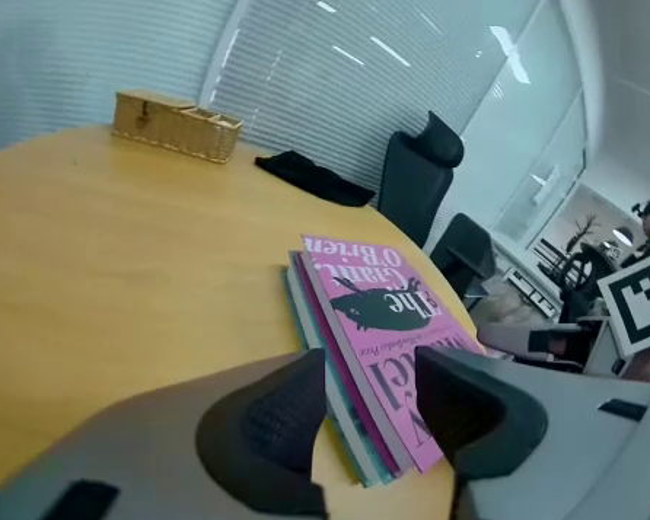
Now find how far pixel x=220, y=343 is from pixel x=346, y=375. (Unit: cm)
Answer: 11.1
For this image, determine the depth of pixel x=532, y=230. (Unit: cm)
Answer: 213.4
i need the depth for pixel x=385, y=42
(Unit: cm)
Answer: 53.1
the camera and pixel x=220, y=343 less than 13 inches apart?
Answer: Yes.
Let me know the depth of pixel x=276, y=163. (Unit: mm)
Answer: 563
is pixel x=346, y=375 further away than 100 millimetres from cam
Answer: Yes.
